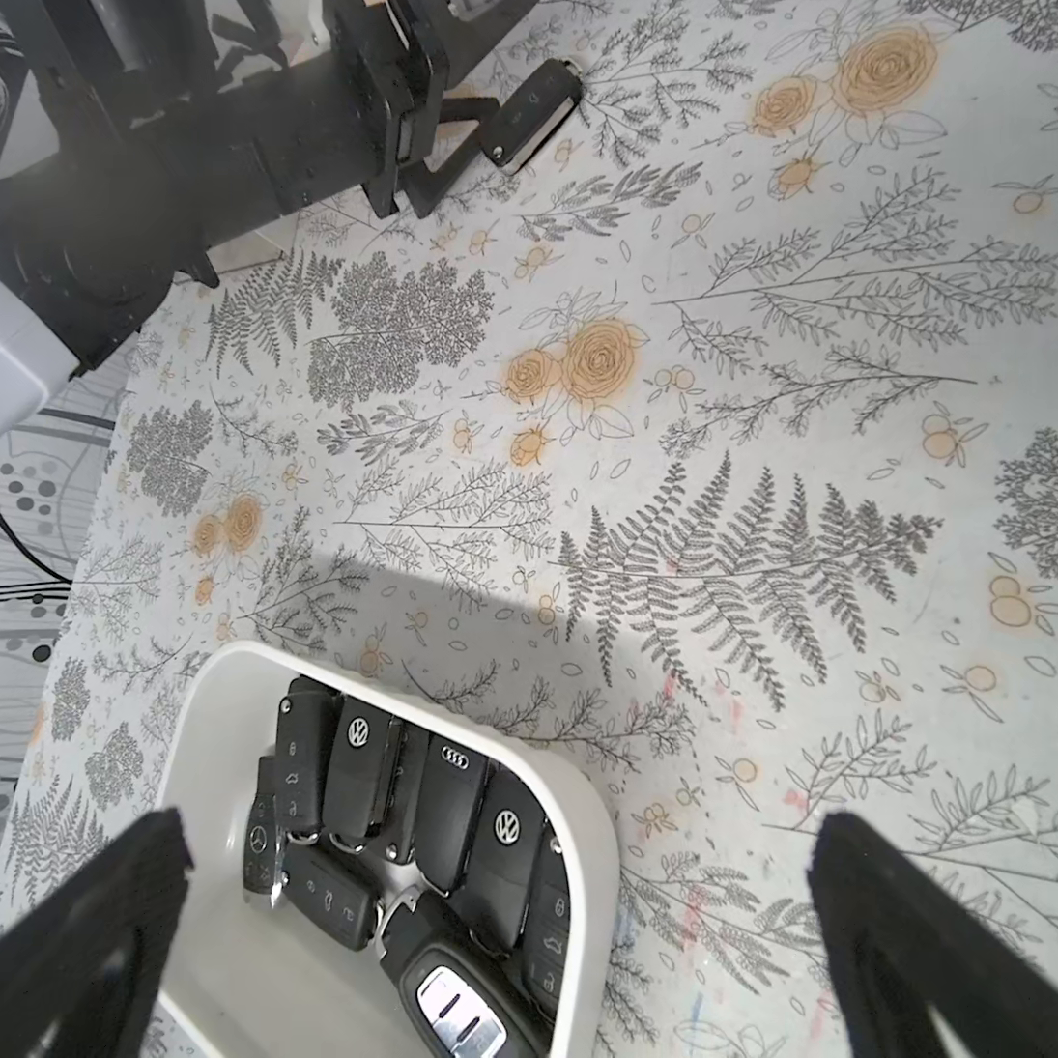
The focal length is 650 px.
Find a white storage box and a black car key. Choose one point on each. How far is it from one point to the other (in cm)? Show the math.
White storage box: at (265, 991), depth ≈ 34.0 cm
Black car key: at (328, 886), depth ≈ 33.7 cm
Gap in the image plane ≈ 6.3 cm
Depth gap = 34.0 - 33.7 = 0.3 cm
Distance = √(gap in the image plane² + depth gap²) = √(6.3² + 0.3²) = 6.3 cm
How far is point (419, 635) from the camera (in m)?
0.363
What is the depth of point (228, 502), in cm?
48.2
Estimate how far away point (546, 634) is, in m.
0.320
